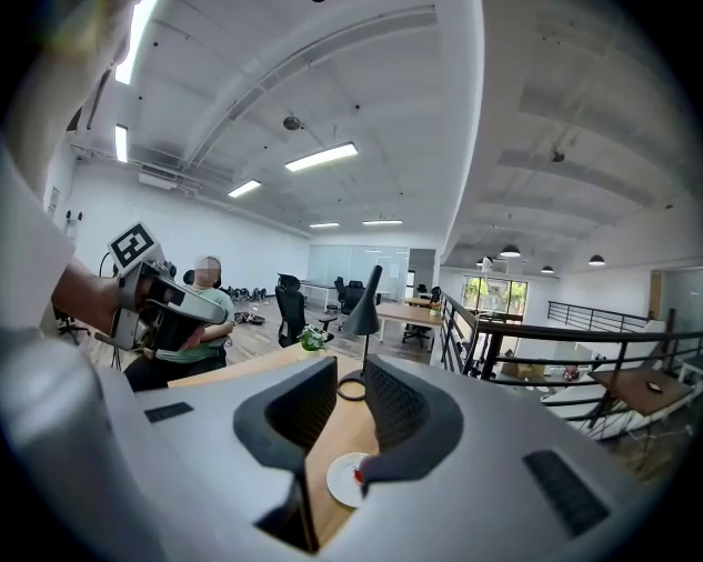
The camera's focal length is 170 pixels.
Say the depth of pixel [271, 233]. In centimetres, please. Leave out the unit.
561.7

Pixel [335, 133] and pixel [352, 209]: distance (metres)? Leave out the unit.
3.460

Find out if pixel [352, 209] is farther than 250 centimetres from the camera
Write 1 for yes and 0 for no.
1

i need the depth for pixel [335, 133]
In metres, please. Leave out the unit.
2.298

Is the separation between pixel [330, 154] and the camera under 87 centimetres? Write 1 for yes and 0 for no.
0

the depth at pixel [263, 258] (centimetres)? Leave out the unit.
541.8

